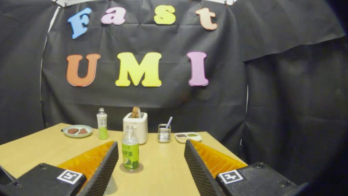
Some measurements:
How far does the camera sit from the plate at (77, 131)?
71 centimeters
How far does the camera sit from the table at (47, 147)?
43 centimeters
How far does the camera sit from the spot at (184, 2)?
103 centimeters
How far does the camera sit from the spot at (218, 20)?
105 centimeters
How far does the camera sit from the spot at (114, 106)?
96 centimeters
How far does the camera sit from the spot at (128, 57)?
98 centimeters
